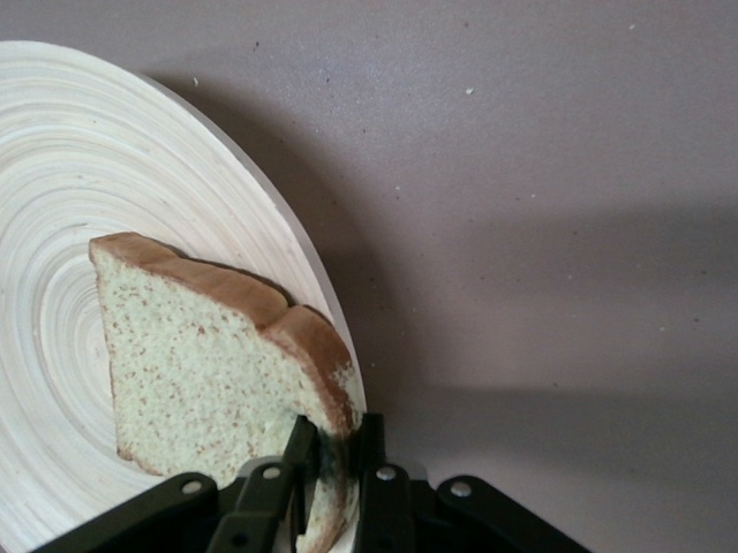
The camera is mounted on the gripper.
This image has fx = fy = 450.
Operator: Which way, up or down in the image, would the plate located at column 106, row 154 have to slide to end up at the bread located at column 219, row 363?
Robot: down
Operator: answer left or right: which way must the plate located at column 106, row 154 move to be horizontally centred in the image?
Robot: right
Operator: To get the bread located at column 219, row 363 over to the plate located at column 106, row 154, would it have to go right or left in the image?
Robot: left
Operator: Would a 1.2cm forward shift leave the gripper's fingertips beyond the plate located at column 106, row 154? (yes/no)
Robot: No.
